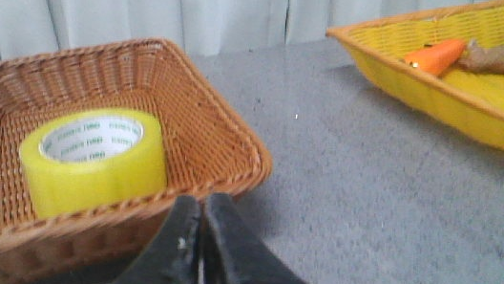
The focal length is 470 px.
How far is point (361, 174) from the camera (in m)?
0.417
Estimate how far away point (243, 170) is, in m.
0.319
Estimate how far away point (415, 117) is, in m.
0.504
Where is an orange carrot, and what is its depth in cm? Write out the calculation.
Pixel: (434, 58)
Opposite edges: (433, 46), (442, 71)
Span in pixels = sqrt((442 - 433)^2 + (71 - 46)^2) = 27 px
Real span ≈ 3.3 cm
Depth = focal length * real span / span in pixels = 470 * 3.3 / 27 = 57.4 cm
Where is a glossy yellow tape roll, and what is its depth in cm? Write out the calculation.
Pixel: (106, 174)
Opposite edges: (25, 173), (162, 142)
Span in pixels = sqrt((162 - 25)^2 + (173 - 142)^2) = 140 px
Real span ≈ 10.1 cm
Depth = focal length * real span / span in pixels = 470 * 10.1 / 140 = 33.9 cm
